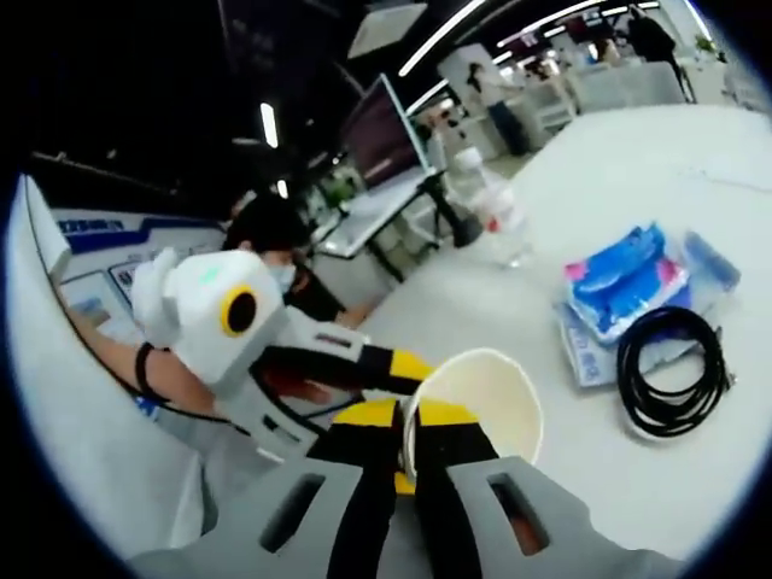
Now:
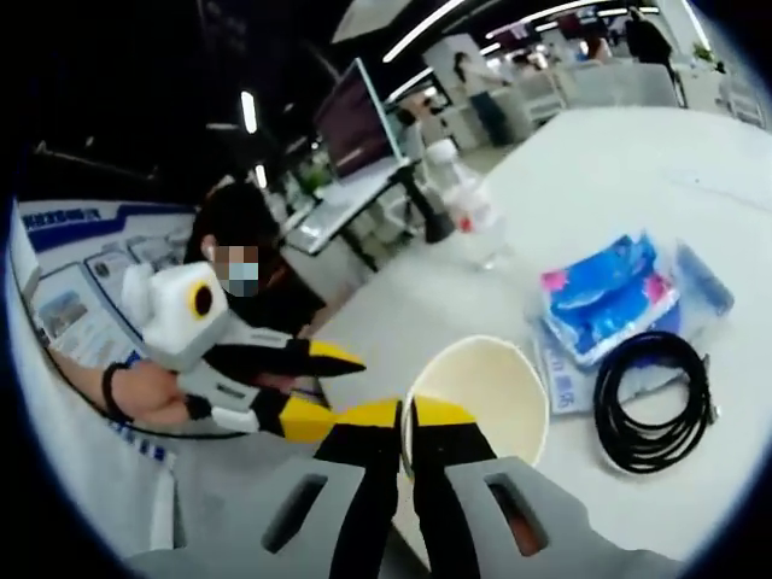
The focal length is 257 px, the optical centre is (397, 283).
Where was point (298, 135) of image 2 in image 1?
[320, 150]
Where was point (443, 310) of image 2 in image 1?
[474, 306]
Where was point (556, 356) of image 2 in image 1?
[580, 335]
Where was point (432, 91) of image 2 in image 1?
[448, 103]
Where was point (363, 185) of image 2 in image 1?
[392, 194]
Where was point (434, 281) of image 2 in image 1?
[464, 281]
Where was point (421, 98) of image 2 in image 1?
[438, 110]
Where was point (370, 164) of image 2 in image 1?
[400, 174]
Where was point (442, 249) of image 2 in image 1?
[469, 252]
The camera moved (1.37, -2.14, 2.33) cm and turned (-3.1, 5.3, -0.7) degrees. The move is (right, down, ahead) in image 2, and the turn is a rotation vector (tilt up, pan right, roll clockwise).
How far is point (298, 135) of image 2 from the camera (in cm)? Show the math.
Match in image 1: (320, 150)
Lens distortion: too large to triangulate
Depth: about 339.1 cm
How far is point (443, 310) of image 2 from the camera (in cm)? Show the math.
Match in image 1: (474, 306)
Lens distortion: small
Without the rotation = (474, 306) rotated by (3.1, -5.3, 0.7) degrees = (448, 292)
Parallax in y = 292 - 310 = -18 px
Pixels from centre = 292 - 283 = 9 px
Depth = (focal length * move down - pixels from centre * move ahead) / parallax = (257 * (-2.14) - 9 * 2.33) / (-18) = (-549.98 - 20.97) / (-18) = -570.95 / (-18) = 31.7 cm
